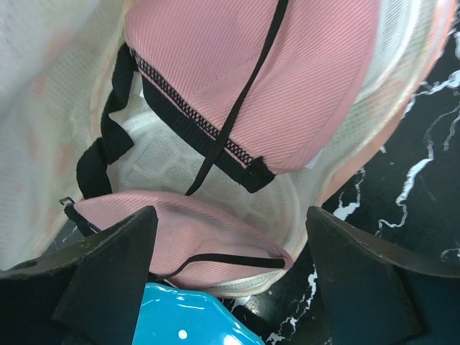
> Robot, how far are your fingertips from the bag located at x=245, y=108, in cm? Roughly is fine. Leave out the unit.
5
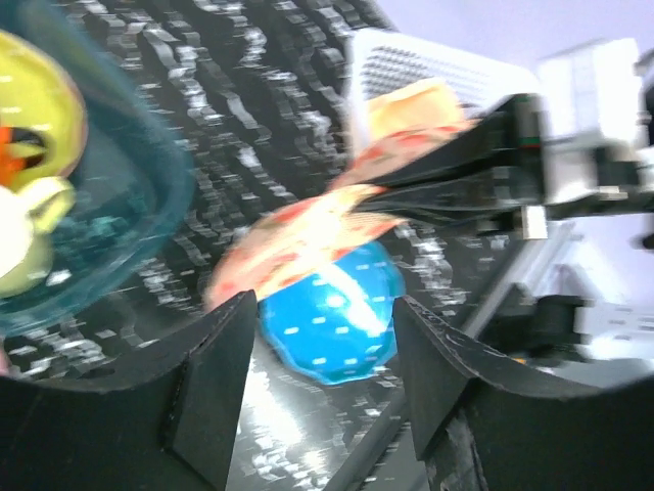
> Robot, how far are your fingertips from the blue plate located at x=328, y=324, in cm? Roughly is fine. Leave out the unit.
36
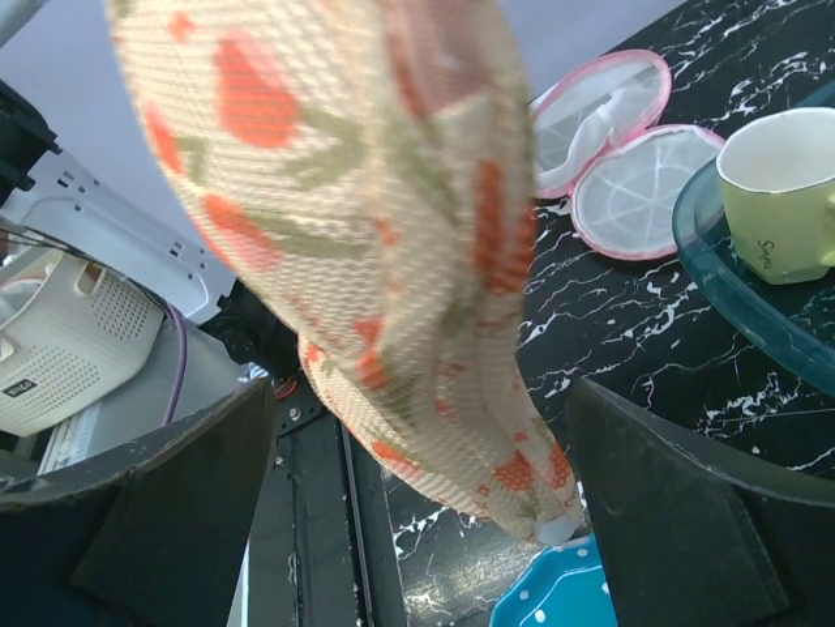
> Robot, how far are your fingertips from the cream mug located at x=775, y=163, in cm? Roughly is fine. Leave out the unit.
32
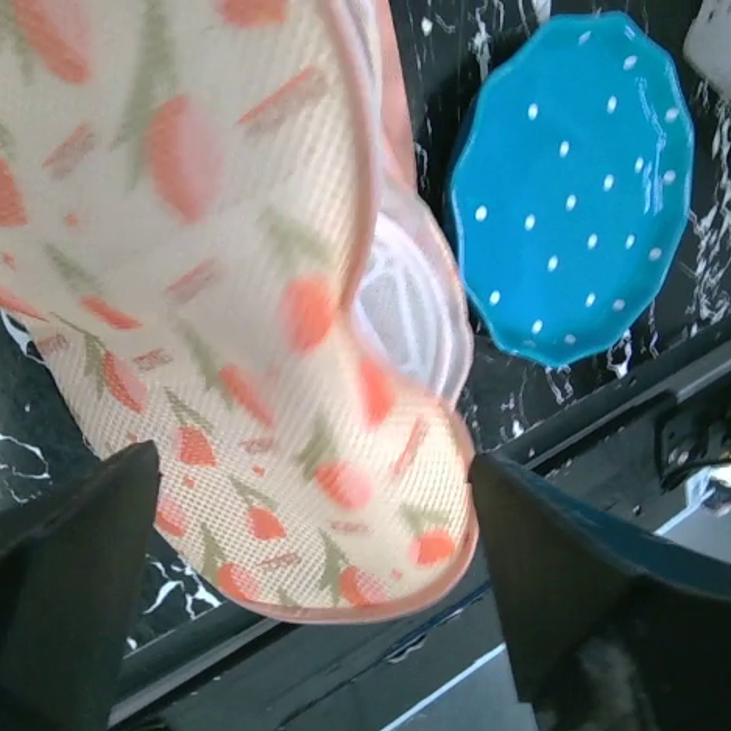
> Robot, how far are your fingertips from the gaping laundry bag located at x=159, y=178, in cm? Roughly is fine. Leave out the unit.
8
